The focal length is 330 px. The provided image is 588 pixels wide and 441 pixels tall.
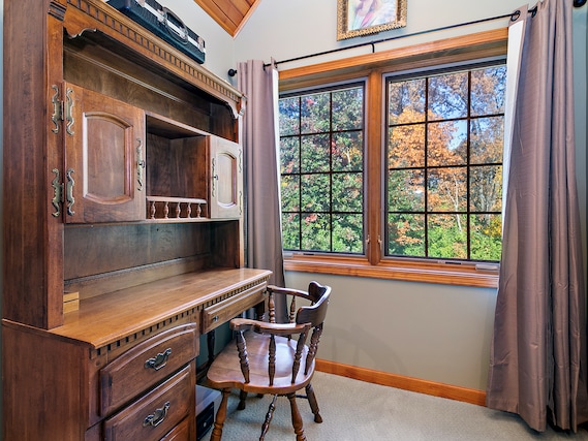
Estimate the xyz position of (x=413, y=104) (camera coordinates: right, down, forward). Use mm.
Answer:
(819, -792, 2243)

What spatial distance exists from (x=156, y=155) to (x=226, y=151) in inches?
15.1

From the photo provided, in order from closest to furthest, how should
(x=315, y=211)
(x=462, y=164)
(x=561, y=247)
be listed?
(x=561, y=247), (x=462, y=164), (x=315, y=211)

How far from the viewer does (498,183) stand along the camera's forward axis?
6.77 ft

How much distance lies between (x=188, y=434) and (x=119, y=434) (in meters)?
0.38

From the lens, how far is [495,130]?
6.75 ft

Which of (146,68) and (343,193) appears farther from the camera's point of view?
(343,193)

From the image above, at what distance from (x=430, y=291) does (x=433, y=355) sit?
1.36 ft

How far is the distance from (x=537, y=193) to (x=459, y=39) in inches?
39.8

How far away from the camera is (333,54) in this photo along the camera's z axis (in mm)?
2285

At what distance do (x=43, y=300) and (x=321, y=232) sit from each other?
1.78 meters

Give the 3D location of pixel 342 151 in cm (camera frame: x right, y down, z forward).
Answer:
(36, -51, 243)

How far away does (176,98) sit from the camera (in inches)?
76.5

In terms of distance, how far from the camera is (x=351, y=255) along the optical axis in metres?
2.42

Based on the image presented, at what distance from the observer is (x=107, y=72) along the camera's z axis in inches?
61.2

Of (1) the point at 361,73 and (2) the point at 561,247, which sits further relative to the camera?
(1) the point at 361,73

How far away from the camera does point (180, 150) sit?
1861 mm

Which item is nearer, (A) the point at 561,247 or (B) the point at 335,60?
(A) the point at 561,247

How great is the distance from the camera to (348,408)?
1.96 meters

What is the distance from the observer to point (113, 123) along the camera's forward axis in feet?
4.09

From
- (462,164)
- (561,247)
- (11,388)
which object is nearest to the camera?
(11,388)

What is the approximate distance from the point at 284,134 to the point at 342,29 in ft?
2.71

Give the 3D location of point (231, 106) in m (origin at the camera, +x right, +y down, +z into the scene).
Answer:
(-0.39, -0.71, 2.05)
